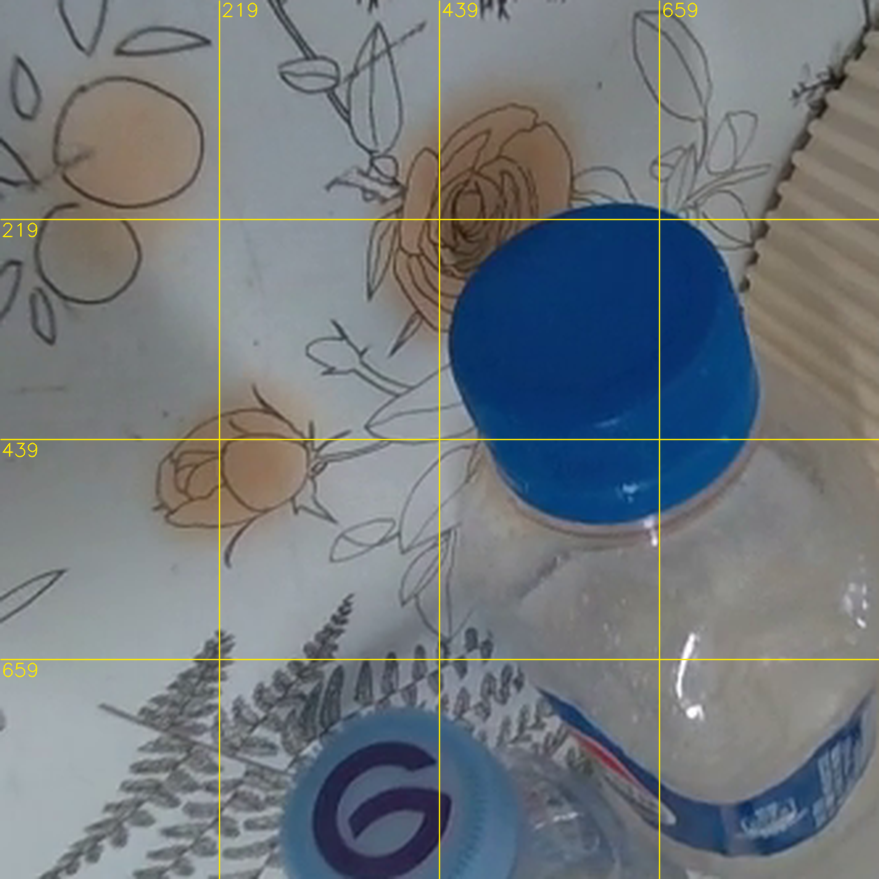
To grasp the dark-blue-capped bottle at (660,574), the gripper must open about 5.7 centimeters.
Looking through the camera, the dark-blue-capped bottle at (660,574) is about 12.9 centimeters away.
